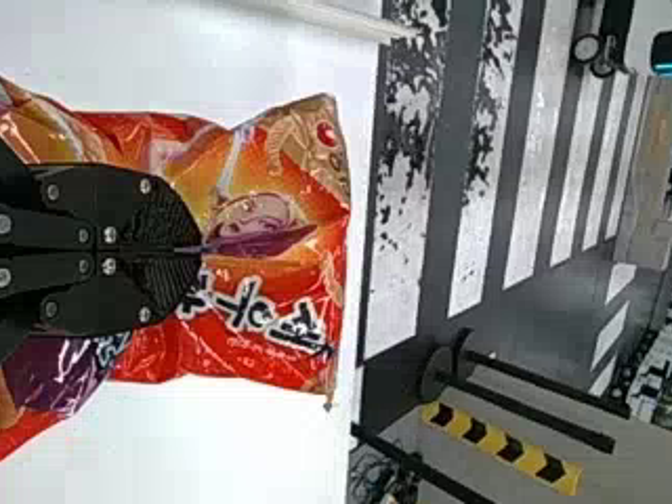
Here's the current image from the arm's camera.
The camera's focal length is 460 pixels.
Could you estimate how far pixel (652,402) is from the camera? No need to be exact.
7.6 metres

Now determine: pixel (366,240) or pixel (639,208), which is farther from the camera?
Pixel (639,208)

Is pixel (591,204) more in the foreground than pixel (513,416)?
Nope

